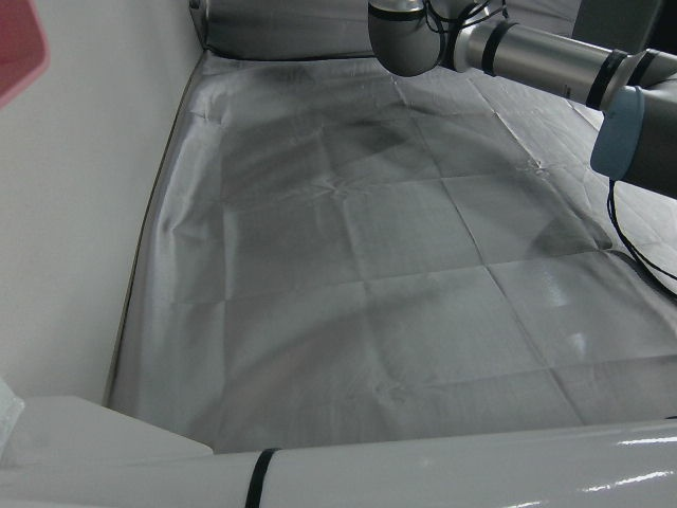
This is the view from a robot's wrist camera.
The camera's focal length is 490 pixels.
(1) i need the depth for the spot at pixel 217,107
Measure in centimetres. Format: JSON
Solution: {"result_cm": 95.1}
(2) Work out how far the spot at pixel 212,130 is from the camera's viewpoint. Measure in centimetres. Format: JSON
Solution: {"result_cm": 88.9}
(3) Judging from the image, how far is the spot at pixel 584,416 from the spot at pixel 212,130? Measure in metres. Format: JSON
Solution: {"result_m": 0.734}
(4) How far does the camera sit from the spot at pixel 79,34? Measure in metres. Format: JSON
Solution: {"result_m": 0.518}
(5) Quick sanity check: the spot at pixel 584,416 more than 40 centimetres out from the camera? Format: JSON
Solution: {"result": true}
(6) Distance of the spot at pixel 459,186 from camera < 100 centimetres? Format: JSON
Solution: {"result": true}
